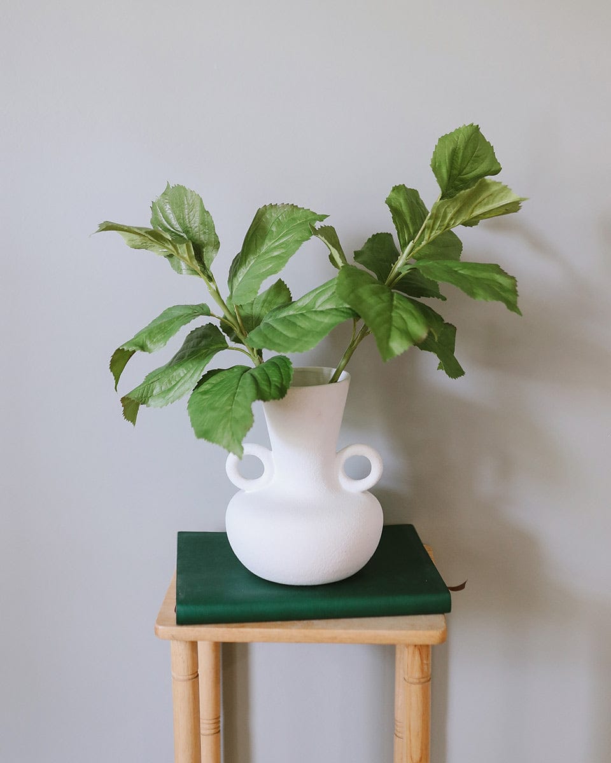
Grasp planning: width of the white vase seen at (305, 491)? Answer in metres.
Roughly 0.149 metres
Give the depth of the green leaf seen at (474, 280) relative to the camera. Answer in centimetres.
Roughly 103.3 centimetres
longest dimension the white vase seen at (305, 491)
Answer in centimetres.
Roughly 21.9 centimetres
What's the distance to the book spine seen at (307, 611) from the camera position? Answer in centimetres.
Roughly 110.3 centimetres
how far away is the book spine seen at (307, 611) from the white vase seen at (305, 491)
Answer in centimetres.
Roughly 12.1 centimetres
